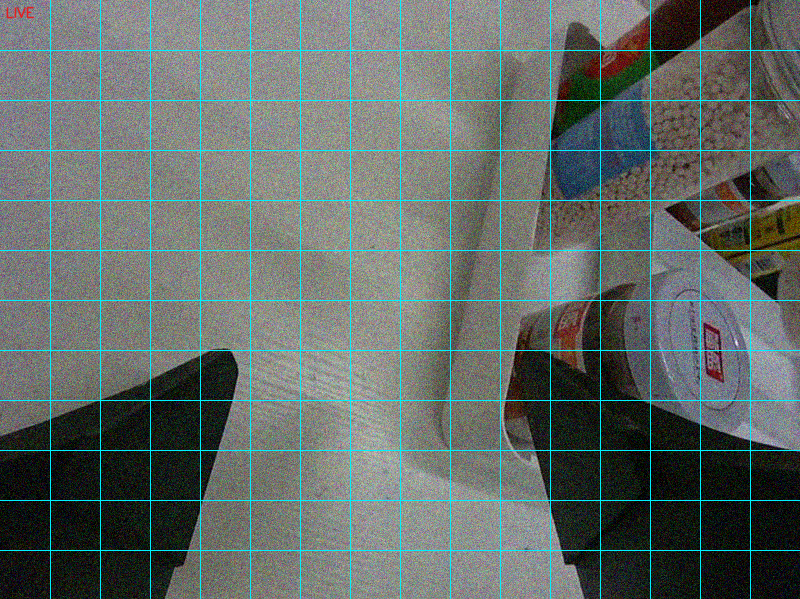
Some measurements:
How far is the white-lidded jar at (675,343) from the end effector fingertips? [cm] 10.4 cm.
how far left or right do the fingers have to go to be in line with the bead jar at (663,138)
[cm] Right 11.8 cm.
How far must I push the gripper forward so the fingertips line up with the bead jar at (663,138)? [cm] 10.0 cm.
